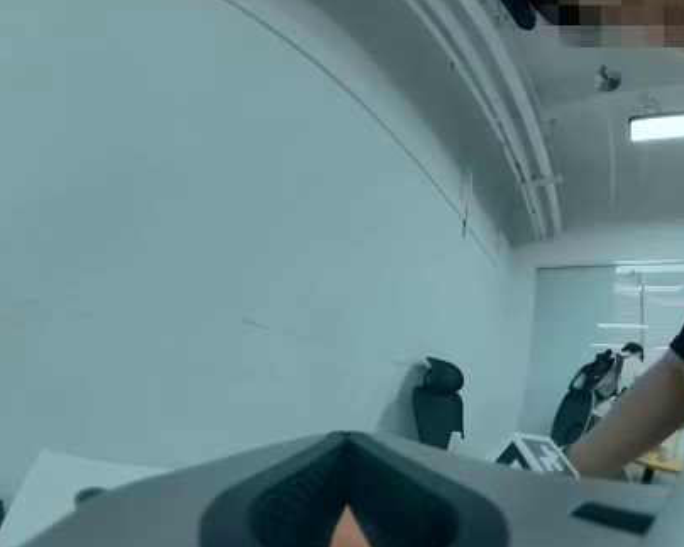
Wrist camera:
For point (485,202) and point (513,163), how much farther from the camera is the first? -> 0.44 meters.
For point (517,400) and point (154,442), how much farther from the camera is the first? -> 1.45 meters.
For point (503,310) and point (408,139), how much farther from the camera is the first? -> 0.88 meters.
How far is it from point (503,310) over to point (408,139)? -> 1.89 meters.
